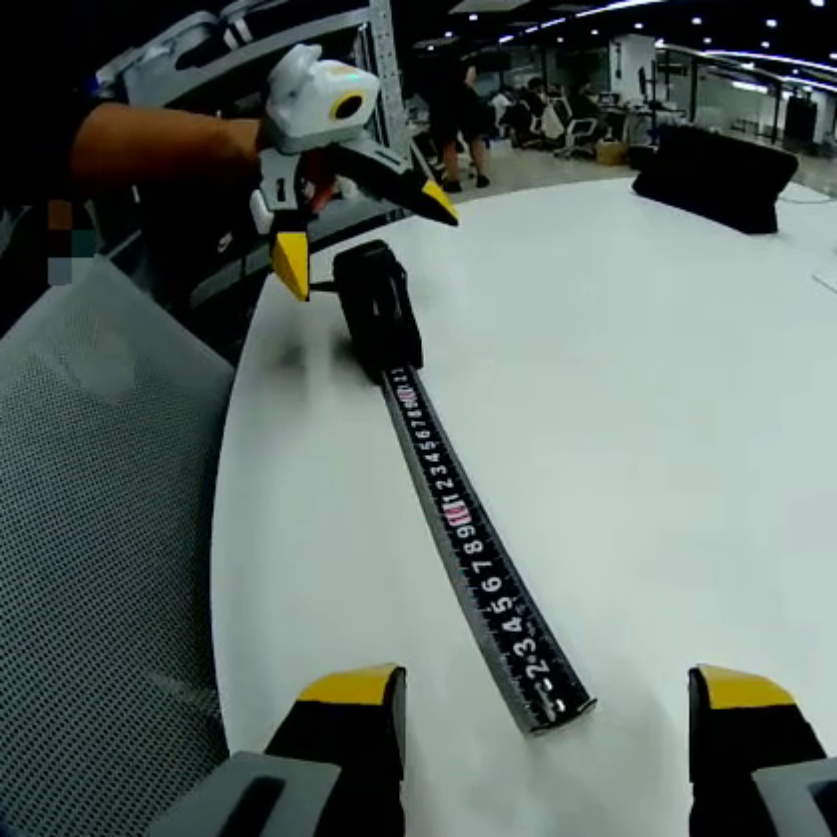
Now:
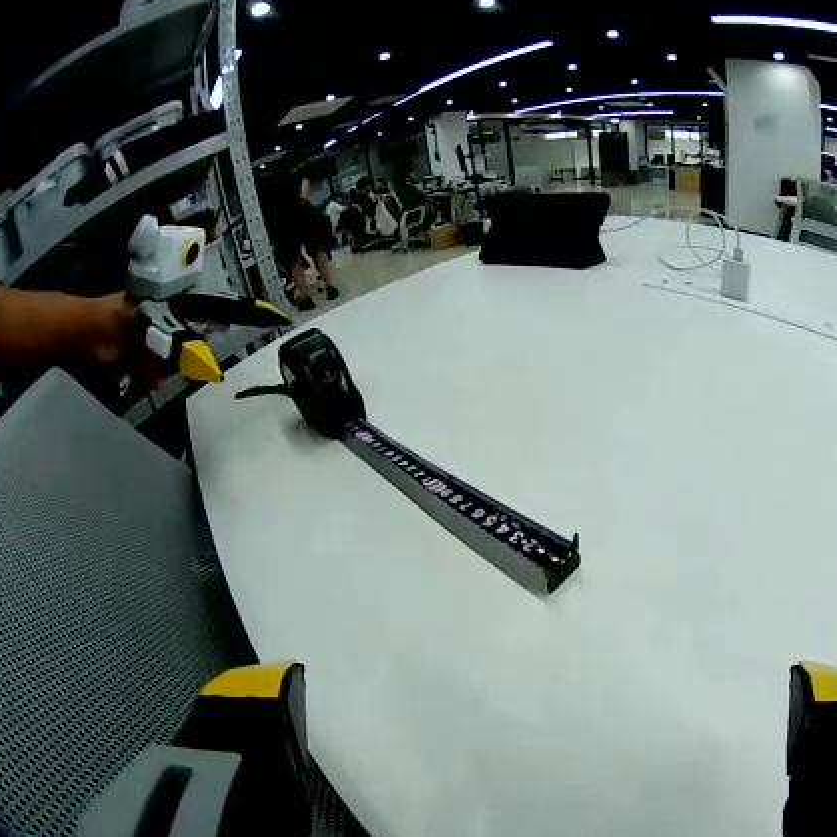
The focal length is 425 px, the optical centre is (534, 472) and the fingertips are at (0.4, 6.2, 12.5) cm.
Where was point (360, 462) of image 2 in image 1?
[389, 420]
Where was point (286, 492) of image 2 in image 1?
[309, 428]
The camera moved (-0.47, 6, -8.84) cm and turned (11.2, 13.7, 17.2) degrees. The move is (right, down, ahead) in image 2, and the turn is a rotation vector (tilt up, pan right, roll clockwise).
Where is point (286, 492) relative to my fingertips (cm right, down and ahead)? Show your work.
Match in image 1: (309, 428)
Lens distortion: noticeable, but triangulation still works here
With the camera's turn undone = (309, 428) rotated by (-11.2, -13.7, -17.2) degrees = (162, 610)
Parallax in x = 162 - 286 = -124 px
Pixels from centre = 162 - 534 = -372 px
Depth = (focal length * move right - pixels from centre * move ahead) / parallax = (425 * (-0.47) - (-372) * (-8.84)) / (-124) = (-199.75 - 3288.48) / (-124) = -3488.23 / (-124) = 28.1 cm
Right of the camera ≈ -18.7 cm
Down from the camera ≈ 1.5 cm
Offset = (right, down, depth) - fingertips = (-18.7, 1.5, 28.1) - (0.4, 6.2, 12.5) = (-19.1, -4.7, 15.6) cm
Would closing now pinch that exact spot? no
